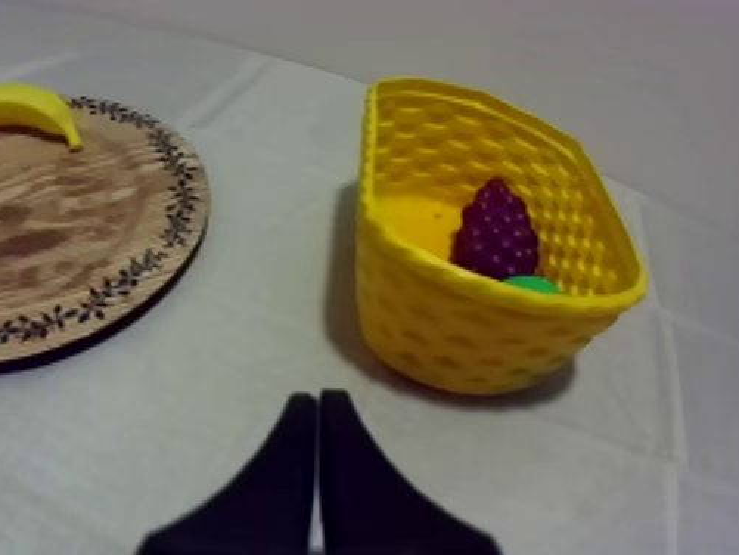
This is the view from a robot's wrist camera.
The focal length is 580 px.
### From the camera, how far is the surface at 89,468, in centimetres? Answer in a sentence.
The depth at the surface at 89,468 is 25.2 cm.

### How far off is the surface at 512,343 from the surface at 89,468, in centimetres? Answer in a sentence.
As the crow flies, the surface at 89,468 to the surface at 512,343 is 22.7 cm.

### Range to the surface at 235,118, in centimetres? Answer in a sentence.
Measured from the camera, the surface at 235,118 is 51.1 cm away.

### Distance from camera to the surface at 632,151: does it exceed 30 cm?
yes

